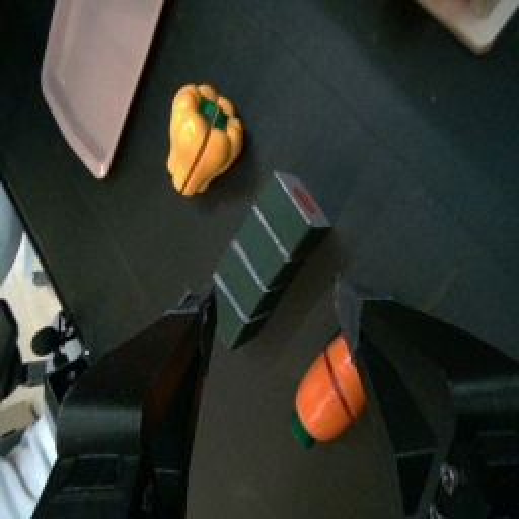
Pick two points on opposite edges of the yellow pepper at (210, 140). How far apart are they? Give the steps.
Physical size ≈ 5.0 cm
Endpoints: (171, 137), (242, 143)
Size in the image = √((242 − 171)² + (143 − 137)²) = 71 px
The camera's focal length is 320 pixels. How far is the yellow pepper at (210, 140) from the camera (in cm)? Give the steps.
Distance from the camera = focal length × physical size ÷ size in the image = 320 × 5.0 ÷ 71 = 22.5 cm
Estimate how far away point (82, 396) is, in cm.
7.3
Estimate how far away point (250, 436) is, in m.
0.261
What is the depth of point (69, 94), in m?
0.361
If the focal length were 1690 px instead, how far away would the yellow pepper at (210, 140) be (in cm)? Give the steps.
Distance from the camera = focal length × physical size ÷ size in the image = 1690 × 5.0 ÷ 71 = 119.0 cm
